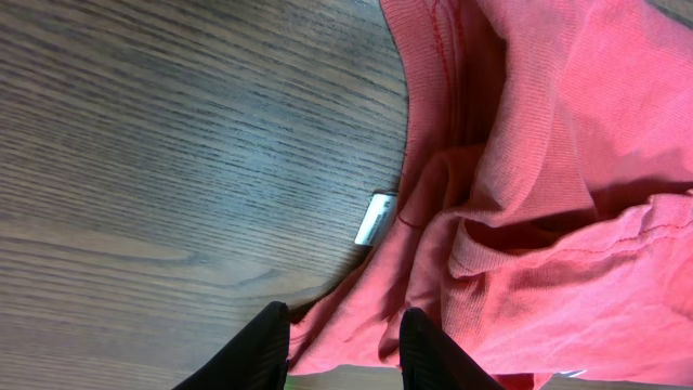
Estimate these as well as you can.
Does the white label seen at (375, 220) sit beyond the 7 cm mark from the camera? (Y/N) -> Y
please estimate depth for the surface at (166, 118)
(in cm) -> approximately 12.8 cm
What's the straight distance from the red shirt seen at (520, 163) over to the white label seen at (375, 220) in cm? -> approximately 7.1 cm
